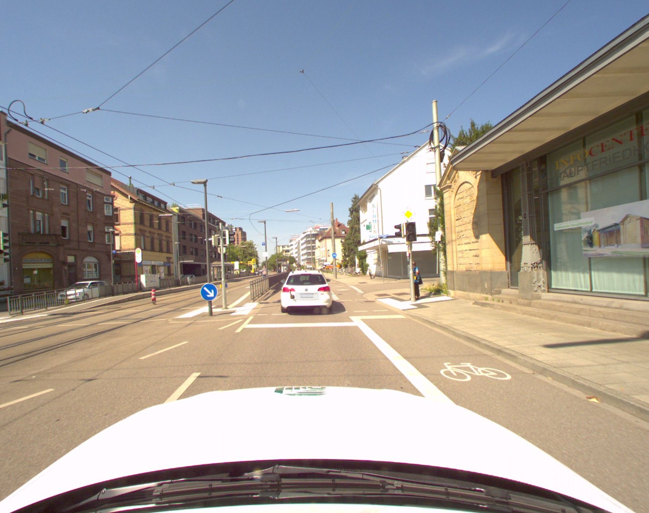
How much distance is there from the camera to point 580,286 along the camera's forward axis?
8.12m

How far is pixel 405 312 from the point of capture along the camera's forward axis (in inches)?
406

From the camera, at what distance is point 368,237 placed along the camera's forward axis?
116 feet

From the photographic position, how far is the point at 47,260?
1009 inches

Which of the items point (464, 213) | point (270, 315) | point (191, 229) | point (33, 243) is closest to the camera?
point (270, 315)

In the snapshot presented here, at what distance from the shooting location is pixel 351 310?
11.1m

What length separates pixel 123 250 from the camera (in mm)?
42490

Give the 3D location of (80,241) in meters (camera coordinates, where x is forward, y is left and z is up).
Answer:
(31.17, 25.84, 1.52)

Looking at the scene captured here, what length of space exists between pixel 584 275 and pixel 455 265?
4.82 metres

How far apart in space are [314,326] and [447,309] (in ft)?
13.7

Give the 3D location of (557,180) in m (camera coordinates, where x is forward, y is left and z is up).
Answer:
(8.67, -5.84, 1.87)

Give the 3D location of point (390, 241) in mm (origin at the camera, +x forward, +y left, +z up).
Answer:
(26025, -5177, 1135)

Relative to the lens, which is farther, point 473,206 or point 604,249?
point 473,206

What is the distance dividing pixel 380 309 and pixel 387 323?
284 centimetres

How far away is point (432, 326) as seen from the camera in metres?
8.12

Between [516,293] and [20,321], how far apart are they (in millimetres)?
17900

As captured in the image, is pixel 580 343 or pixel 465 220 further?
pixel 465 220

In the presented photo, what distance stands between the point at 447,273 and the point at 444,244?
117 centimetres

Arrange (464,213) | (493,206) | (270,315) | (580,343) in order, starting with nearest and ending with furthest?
(580,343), (270,315), (493,206), (464,213)

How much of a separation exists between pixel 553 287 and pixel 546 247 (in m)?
1.17

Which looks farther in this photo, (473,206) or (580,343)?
(473,206)

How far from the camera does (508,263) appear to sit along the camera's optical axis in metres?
9.59

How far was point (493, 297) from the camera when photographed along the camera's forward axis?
402 inches
